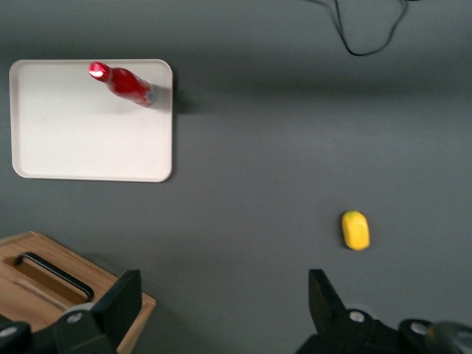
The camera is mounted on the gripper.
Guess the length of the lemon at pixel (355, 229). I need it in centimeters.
Around 8.3 cm long.
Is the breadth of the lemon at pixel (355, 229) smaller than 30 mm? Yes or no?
No
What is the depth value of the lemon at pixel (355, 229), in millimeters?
About 574 mm.
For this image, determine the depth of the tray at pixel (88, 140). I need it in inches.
Roughly 25.5 in from the viewpoint.
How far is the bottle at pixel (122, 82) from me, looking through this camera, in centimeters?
Around 49.5 cm.
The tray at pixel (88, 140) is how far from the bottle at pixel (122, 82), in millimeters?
Just about 224 mm.
